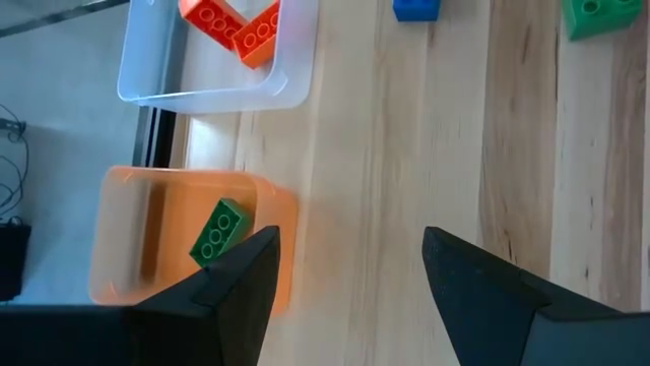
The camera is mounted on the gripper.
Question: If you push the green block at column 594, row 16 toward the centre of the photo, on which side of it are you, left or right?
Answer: right

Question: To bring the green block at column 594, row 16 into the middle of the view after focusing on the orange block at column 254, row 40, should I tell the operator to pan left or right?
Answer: right

